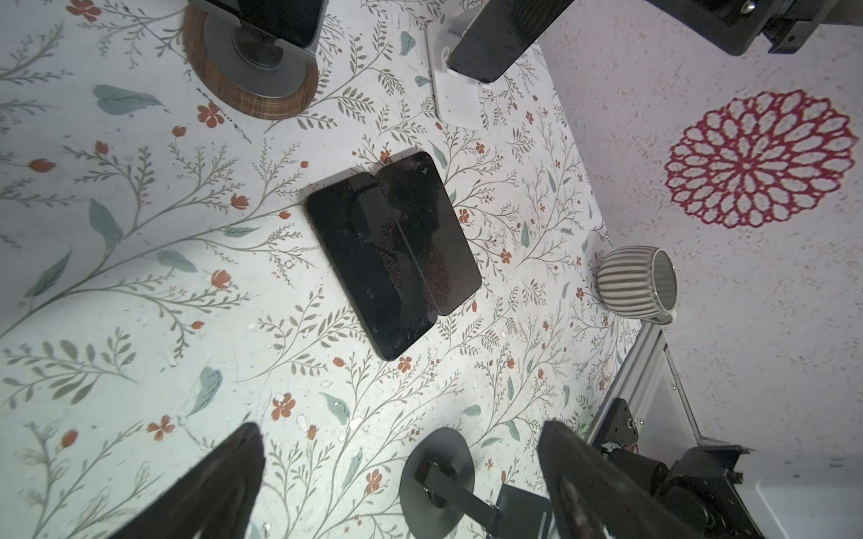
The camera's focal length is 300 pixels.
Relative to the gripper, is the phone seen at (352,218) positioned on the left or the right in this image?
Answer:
left
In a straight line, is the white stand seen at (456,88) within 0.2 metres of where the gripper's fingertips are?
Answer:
no
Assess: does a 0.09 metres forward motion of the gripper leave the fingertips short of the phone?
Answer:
yes
